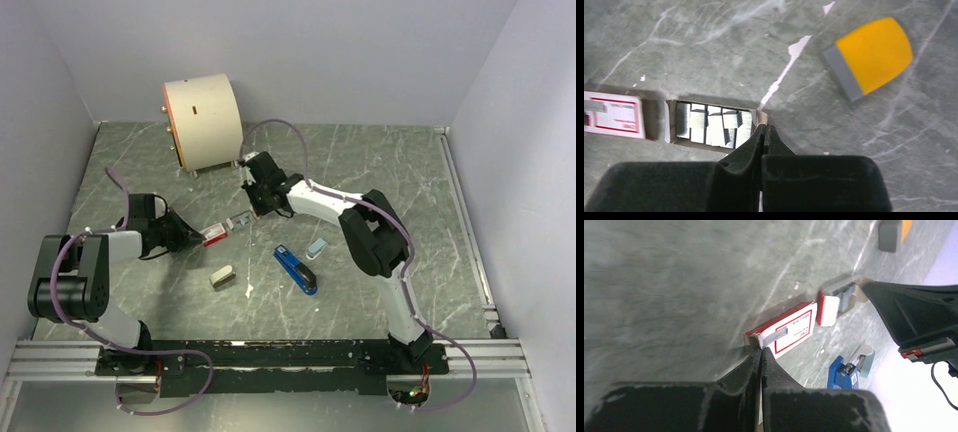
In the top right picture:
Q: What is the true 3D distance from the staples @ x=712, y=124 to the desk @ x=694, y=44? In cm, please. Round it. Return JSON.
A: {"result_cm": 7}
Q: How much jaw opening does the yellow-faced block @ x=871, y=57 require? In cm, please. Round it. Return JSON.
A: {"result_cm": 5}
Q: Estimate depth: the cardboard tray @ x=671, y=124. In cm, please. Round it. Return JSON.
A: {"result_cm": 17}
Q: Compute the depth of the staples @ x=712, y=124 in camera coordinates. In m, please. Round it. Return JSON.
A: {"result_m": 0.17}
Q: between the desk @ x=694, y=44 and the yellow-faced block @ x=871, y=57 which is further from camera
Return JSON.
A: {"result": "desk"}
